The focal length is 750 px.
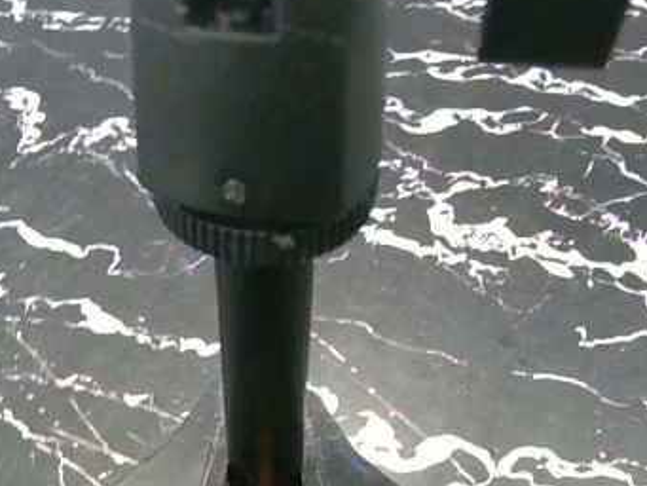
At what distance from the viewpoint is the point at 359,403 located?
1.169 ft

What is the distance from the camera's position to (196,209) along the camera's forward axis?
7.6cm

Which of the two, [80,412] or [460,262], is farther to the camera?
[460,262]

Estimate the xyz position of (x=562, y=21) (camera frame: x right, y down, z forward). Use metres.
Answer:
(0.021, -0.019, 0.067)

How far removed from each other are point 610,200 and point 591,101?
0.084 m

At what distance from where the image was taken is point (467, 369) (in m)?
0.368

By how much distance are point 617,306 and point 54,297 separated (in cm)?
29.9

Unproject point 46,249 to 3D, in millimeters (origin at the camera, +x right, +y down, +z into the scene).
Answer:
(-158, 4, 416)

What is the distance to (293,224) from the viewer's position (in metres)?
0.077

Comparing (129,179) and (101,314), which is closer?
(101,314)

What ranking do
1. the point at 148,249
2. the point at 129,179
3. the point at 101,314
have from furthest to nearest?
the point at 129,179 > the point at 148,249 > the point at 101,314

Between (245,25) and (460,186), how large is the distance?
38.5 cm

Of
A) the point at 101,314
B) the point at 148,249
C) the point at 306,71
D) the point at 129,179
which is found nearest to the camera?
the point at 306,71

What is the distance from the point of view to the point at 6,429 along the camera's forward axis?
13.61 inches

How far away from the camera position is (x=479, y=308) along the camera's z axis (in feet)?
1.283

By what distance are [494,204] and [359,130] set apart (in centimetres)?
37.4

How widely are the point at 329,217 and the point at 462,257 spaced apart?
0.344 m

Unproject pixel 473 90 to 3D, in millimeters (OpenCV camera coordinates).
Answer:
(96, -98, 498)

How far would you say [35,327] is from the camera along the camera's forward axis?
1.257 ft

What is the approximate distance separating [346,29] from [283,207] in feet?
0.059

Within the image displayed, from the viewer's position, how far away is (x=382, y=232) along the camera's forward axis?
423mm

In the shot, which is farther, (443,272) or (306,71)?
(443,272)

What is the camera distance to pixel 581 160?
458 millimetres
